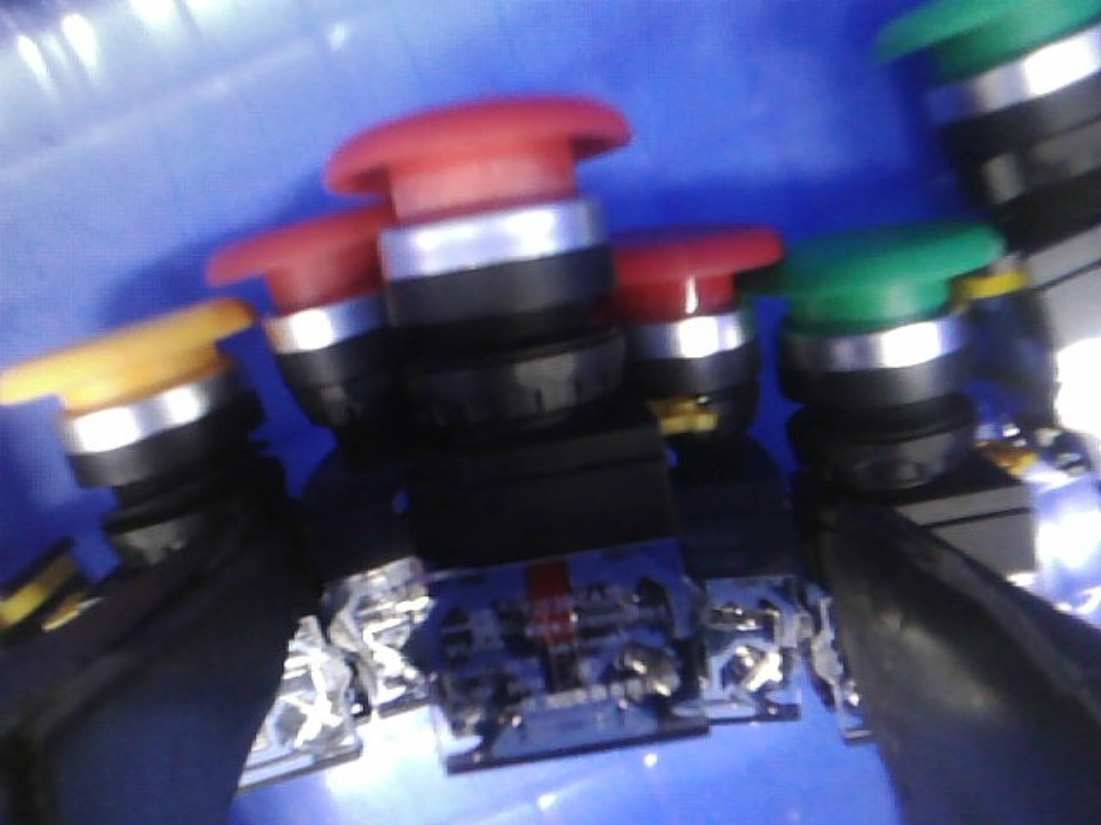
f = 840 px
> Give me the longest visible dimension of the red button seen at x=499, y=153.
3.6 cm
> How broad is the red button seen at x=499, y=153?
1.1 cm
> The yellow button seen at x=143, y=360 or the red button seen at x=499, y=153: which one is nearer the camera?
the red button
